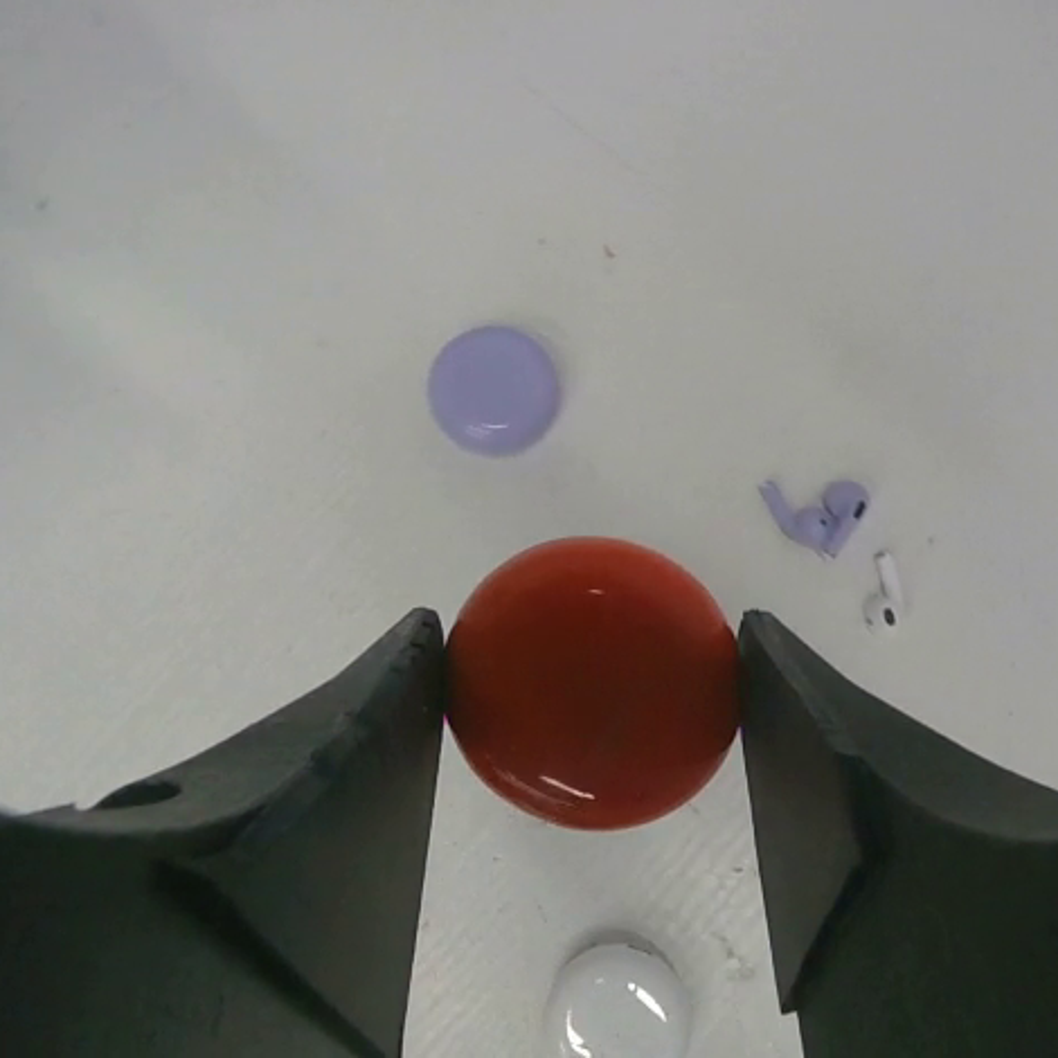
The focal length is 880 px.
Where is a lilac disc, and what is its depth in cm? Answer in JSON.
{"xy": [494, 388], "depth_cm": 32.7}
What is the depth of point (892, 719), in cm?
9.6
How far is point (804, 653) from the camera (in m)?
0.121
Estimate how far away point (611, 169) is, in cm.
36.3
